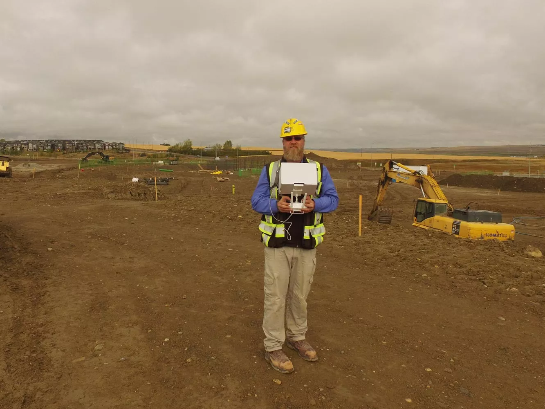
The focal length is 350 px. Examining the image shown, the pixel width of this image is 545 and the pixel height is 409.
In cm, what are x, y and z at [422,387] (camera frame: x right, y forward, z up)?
(153, 353, -185)

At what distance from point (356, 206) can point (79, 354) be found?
20.8 meters

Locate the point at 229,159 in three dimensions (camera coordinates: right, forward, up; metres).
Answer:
(-8.52, 69.79, 8.84)

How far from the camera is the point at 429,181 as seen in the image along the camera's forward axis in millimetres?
14717

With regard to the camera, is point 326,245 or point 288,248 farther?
point 326,245

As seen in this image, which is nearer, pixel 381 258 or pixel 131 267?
pixel 131 267

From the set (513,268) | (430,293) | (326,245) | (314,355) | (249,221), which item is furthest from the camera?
(249,221)

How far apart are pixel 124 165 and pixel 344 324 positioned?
5488 cm

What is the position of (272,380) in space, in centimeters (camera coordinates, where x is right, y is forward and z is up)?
(1, 348, -174)

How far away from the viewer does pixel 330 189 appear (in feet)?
12.1

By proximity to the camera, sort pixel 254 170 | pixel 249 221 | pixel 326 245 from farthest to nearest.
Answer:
1. pixel 254 170
2. pixel 249 221
3. pixel 326 245

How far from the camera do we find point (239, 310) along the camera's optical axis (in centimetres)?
525

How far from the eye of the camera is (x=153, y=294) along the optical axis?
19.1 feet

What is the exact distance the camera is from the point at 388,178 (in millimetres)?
16016

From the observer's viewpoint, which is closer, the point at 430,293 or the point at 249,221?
the point at 430,293

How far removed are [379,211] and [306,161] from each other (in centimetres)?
1326

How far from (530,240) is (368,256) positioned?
1006 cm

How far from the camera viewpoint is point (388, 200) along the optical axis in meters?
28.2

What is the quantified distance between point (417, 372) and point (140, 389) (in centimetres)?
285

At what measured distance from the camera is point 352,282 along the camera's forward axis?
6.85m

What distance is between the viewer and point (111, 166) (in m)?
50.5

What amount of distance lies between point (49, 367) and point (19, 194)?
20.3m

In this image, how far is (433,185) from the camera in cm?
1458
